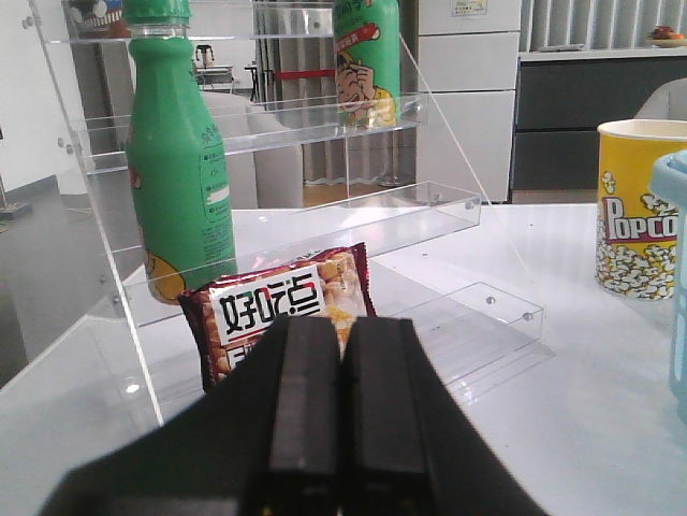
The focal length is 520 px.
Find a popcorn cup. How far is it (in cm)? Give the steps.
Position in the image: (639, 210)
Endpoints: (639, 298), (642, 119)
Apparent span = √((642 − 639)² + (298 − 119)²) = 179 px
True span ≈ 19.6 cm
Distance = focal length × true span / apparent span = 520 × 19.6 / 179 = 56.9 cm
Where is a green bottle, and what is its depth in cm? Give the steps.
Position in the image: (177, 173)
Endpoints: (127, 154), (223, 140)
Apparent span = √((223 − 127)² + (154 − 140)²) = 97 px
True span ≈ 6.2 cm
Distance = focal length × true span / apparent span = 520 × 6.2 / 97 = 33.2 cm
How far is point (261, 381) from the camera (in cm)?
8.7
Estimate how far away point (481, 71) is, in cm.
307.1
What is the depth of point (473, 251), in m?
0.724
